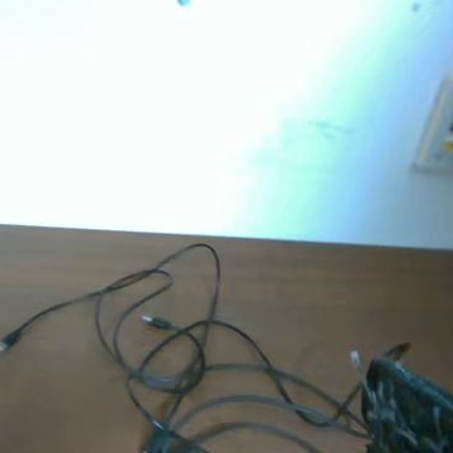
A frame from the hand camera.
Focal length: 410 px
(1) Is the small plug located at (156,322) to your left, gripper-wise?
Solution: yes
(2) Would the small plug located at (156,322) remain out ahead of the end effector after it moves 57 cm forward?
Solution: no
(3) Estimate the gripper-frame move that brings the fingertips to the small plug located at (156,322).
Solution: 1.9 cm to the left, 23.1 cm down, 31.6 cm forward
